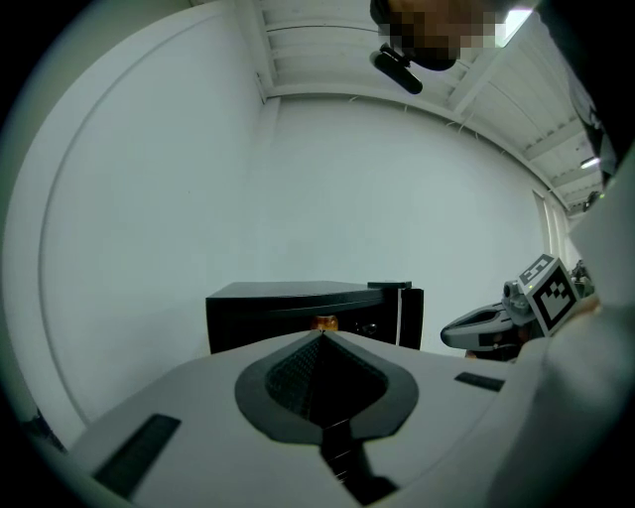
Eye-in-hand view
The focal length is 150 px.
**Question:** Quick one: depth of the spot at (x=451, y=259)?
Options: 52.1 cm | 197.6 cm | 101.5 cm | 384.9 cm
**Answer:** 101.5 cm

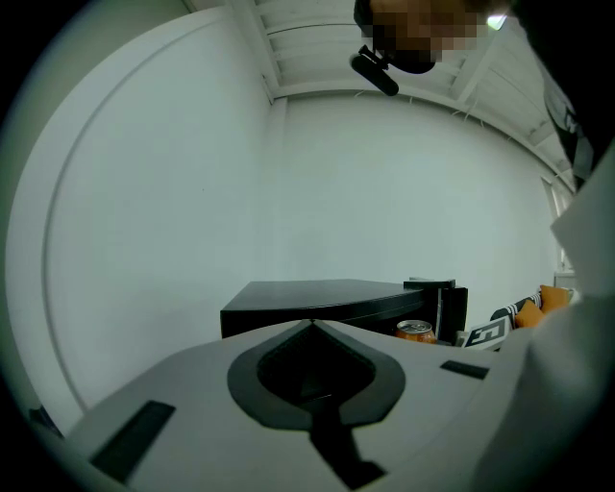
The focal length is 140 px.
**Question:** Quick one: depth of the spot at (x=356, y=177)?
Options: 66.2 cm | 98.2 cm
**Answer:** 98.2 cm

